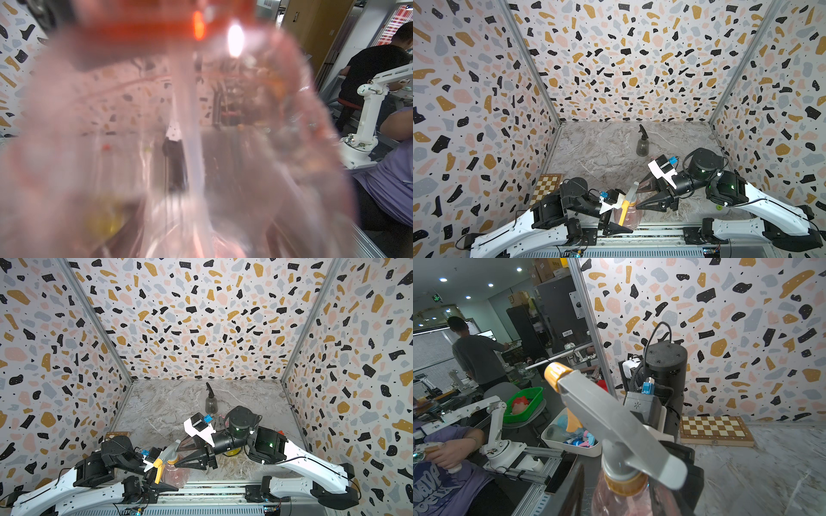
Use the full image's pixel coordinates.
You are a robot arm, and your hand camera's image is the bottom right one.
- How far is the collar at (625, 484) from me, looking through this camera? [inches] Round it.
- I'd say 3 in.
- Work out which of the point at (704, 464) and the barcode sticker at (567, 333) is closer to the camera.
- The point at (704, 464), I think.
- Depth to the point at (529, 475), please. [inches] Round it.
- Somewhere near 25 in.
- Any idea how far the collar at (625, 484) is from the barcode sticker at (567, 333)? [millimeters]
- They're about 783 mm apart.
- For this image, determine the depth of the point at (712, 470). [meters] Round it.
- Approximately 0.49 m.
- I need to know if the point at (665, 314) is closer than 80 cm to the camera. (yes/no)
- Yes.
